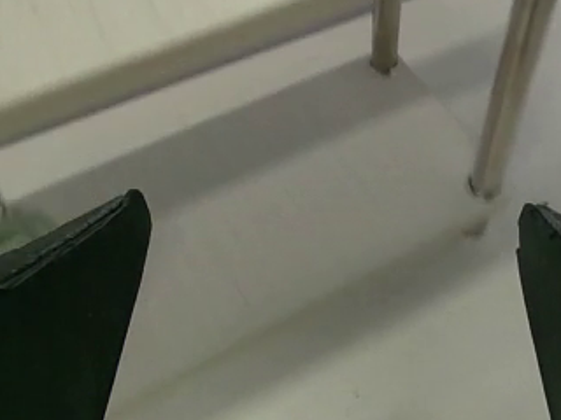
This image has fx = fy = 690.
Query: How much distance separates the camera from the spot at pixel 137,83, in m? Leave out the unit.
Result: 0.272
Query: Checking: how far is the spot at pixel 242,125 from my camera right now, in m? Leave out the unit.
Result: 0.608
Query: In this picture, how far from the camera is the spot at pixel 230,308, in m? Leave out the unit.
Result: 0.515
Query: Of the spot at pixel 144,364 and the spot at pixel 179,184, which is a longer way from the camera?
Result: spot at pixel 179,184
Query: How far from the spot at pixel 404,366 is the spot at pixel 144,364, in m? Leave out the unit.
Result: 0.197
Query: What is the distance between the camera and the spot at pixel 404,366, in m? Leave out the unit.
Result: 0.548
